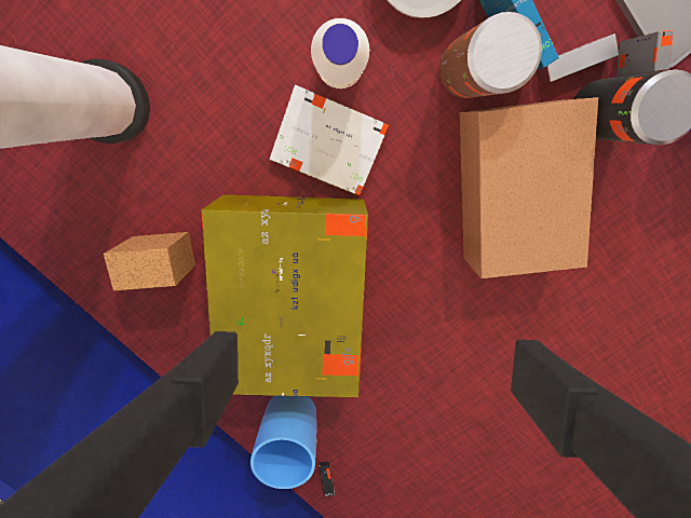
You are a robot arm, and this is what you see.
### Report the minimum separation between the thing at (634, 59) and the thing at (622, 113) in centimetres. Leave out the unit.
0.7

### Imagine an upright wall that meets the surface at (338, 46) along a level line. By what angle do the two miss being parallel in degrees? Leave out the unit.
90

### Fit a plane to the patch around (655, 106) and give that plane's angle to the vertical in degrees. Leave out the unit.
90

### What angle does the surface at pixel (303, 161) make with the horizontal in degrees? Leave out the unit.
0

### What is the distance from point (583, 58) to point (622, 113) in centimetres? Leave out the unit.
10.0

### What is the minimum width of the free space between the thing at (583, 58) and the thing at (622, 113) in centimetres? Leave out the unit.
1.8

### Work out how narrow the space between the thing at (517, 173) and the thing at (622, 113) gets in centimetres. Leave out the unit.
0.8

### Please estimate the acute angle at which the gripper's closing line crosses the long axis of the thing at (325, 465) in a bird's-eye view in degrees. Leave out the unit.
80

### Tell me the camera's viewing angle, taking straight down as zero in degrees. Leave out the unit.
18

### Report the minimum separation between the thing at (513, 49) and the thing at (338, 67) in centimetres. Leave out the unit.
8.6

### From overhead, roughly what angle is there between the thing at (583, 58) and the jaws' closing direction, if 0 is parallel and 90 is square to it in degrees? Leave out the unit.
23

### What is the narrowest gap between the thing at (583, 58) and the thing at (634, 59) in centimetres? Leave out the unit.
1.2

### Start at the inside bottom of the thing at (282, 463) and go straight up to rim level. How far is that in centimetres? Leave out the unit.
9.7

